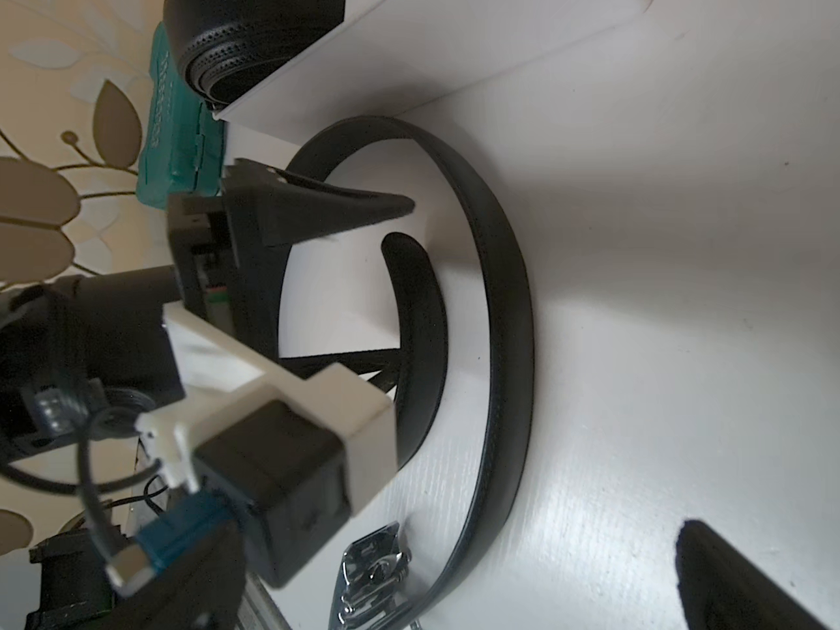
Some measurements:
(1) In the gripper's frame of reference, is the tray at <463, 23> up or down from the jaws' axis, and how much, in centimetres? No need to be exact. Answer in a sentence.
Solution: The TCP, moving up or down in gripper coordinates to center on the tray at <463, 23>, needs to go 10 centimetres up.
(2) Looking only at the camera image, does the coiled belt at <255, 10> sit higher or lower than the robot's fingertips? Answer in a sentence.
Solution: In the camera image, the coiled belt at <255, 10> appears higher than the robot's fingertips.
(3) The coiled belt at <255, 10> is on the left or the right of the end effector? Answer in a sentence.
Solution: To line up with the coiled belt at <255, 10>, the gripper must shift left.
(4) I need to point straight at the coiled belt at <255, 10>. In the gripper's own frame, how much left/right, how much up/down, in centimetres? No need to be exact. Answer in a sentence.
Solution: To center the coiled belt at <255, 10> on the tool axis, the gripper moves 12 centimetres to the left and 12 centimetres up.
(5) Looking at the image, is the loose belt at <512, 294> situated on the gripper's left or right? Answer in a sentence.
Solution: The lateral correction needed for the loose belt at <512, 294> is to the right.
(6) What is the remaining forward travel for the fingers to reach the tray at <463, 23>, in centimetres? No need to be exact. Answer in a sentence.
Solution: Measured along the approach axis, the fingertips are short of the tray at <463, 23> by 17 centimetres.
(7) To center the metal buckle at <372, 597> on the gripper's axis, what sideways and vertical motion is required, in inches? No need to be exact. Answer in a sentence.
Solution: To center the metal buckle at <372, 597> on the tool axis, the gripper moves 2 inches to the left and 7 inches down.
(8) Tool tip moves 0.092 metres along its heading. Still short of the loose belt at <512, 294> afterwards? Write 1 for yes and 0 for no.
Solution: 1
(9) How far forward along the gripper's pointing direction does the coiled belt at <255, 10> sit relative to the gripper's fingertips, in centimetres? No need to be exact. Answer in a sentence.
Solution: The forward offset of the coiled belt at <255, 10> from the gripper's fingertips along the tool axis is 25 centimetres.
